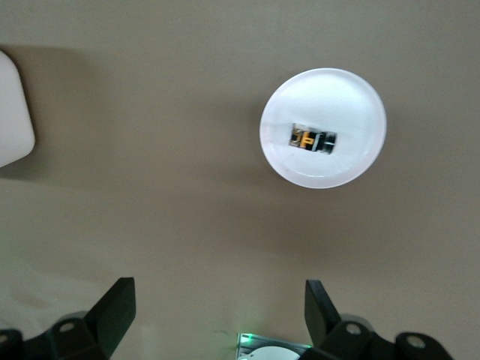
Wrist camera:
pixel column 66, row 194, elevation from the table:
0.0cm
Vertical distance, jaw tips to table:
34.1cm
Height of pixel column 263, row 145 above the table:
1.7cm
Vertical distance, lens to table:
46.6cm
